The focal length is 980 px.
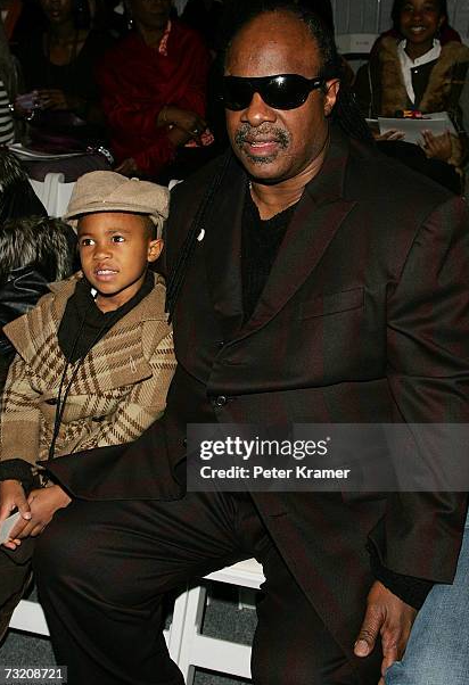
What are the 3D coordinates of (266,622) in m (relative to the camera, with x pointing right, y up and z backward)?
(0.07, -0.63, -2.19)

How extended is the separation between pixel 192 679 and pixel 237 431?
90cm

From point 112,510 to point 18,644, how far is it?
39.4 inches

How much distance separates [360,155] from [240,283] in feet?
1.42

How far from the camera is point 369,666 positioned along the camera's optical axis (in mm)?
2079

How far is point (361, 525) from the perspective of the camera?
2.25m

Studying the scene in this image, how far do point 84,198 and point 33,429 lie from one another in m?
0.63

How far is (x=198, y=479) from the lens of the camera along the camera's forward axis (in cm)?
241

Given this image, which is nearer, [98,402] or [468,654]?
[468,654]

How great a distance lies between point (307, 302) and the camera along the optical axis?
2.21 metres

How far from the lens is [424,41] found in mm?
5026

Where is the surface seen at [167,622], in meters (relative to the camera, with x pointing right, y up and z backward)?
(-0.22, -0.93, -3.24)

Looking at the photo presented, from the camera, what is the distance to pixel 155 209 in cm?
258

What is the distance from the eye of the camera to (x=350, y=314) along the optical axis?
2.17 metres

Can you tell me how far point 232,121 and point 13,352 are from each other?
106 centimetres

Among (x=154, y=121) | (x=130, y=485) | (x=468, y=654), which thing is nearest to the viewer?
(x=468, y=654)

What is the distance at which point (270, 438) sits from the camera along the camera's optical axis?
2.30 m

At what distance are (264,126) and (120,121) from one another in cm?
287

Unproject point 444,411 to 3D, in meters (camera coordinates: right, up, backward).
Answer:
(0.45, -0.15, -2.12)

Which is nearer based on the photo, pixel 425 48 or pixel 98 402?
pixel 98 402

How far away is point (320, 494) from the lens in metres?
2.26

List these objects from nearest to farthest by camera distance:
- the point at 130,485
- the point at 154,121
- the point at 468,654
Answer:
the point at 468,654 → the point at 130,485 → the point at 154,121

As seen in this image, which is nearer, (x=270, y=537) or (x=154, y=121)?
(x=270, y=537)
